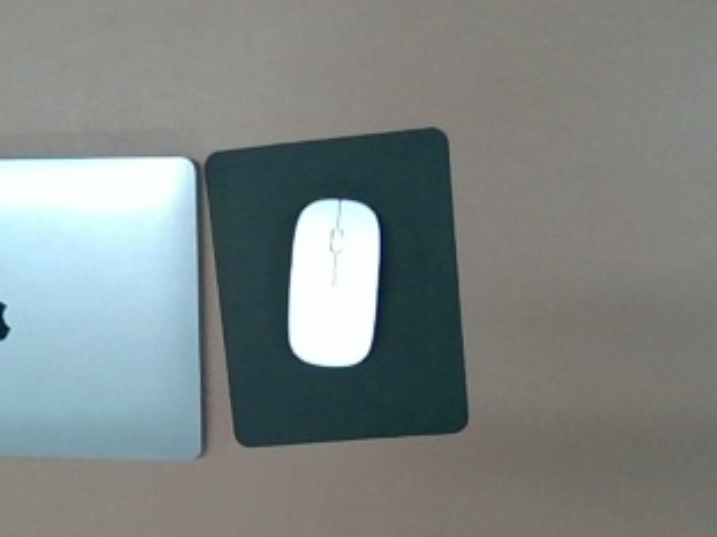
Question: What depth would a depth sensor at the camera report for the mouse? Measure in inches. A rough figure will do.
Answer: About 23 inches.

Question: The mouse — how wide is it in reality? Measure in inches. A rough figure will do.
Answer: About 2 inches, judging by the image.

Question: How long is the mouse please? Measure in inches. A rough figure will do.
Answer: It comes to about 4 inches.

